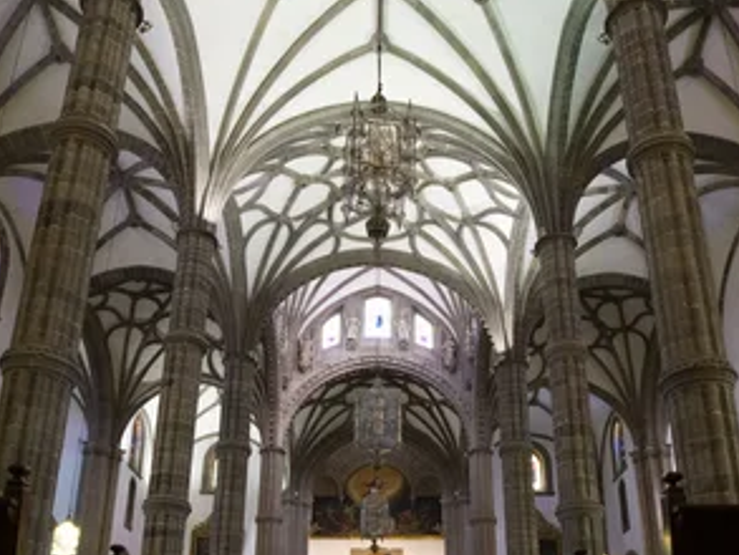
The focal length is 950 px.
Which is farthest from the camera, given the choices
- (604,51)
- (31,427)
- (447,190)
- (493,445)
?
(493,445)

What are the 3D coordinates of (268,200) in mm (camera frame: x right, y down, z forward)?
(-2690, -2053, 25381)

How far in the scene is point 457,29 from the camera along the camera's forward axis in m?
19.4

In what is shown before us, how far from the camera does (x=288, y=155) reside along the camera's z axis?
22.5 m

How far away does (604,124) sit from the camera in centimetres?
1944

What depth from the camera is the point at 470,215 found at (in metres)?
25.6

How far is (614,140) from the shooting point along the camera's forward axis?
19834 millimetres

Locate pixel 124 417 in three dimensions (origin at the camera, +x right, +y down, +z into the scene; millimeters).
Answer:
(-7528, 4301, 29352)

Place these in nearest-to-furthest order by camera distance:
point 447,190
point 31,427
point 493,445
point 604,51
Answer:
point 31,427 < point 604,51 < point 447,190 < point 493,445

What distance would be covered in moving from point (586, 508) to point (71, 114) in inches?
445

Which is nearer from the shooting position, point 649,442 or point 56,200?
point 56,200

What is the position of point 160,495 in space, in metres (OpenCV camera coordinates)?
(-3.81, 3.97, 17.39)

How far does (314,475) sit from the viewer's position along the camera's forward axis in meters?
40.2

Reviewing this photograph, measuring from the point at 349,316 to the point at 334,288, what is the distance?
5.39 feet

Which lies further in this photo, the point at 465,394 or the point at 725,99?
the point at 465,394

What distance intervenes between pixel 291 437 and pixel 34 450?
2677 cm

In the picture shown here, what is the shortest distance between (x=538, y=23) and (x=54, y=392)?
12308mm

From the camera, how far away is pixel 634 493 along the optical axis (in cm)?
3060

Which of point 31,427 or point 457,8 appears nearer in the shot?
point 31,427

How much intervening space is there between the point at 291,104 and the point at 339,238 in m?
6.78

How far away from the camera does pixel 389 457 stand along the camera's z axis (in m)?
41.0

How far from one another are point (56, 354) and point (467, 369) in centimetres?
2144

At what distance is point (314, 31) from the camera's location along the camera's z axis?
1973 cm
